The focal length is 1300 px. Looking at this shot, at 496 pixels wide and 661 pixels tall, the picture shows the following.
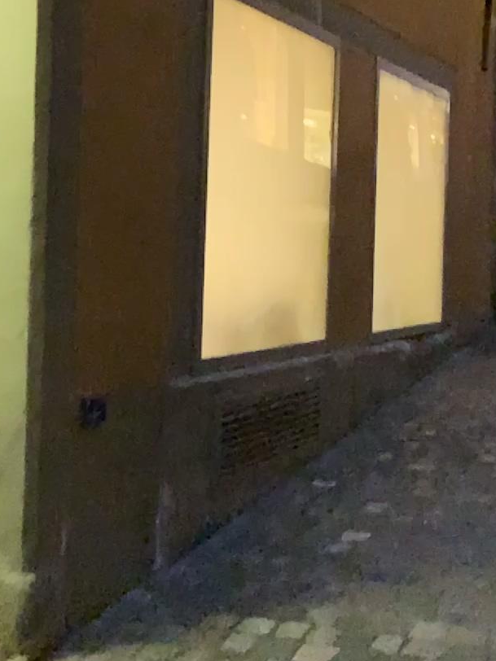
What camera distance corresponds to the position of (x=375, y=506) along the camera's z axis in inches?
165

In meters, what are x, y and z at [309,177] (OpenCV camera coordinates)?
(0.23, -0.58, 4.87)

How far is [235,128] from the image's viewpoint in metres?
4.19

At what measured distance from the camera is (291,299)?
15.7ft

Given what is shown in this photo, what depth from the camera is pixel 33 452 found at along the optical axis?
3208 mm

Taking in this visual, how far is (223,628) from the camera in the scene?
3.29 m

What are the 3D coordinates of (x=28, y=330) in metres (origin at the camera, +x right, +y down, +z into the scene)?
(-0.53, 0.00, 3.18)

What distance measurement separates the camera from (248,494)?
439 cm

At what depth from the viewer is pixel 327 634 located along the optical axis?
3.20m

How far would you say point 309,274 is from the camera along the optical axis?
4963 millimetres

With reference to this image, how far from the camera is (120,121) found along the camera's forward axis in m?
3.46
